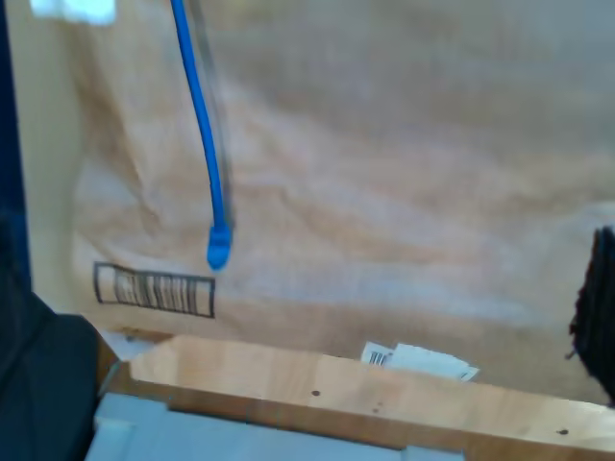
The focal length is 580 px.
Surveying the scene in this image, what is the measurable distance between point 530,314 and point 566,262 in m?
0.043

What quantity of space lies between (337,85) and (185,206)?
124 millimetres

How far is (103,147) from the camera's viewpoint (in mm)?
360

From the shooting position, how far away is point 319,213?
14.65 inches

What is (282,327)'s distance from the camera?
0.399 m

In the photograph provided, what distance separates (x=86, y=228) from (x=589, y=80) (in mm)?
309

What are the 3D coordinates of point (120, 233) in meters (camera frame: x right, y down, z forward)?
(-0.124, 0.003, 0.375)

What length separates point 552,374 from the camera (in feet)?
1.373

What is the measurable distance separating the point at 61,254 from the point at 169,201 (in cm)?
8.9

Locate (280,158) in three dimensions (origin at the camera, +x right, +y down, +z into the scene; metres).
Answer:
(-0.021, -0.042, 0.356)

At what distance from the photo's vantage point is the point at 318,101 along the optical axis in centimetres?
33.5

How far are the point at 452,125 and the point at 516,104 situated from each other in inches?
1.41

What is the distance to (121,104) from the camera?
1.132 feet

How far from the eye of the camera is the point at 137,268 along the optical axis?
0.379 m

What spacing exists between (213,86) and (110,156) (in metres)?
0.081

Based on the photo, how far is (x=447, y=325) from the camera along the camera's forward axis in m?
0.400

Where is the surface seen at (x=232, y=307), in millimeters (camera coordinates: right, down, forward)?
(-55, 53, 389)

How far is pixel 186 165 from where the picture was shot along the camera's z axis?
1.192 ft
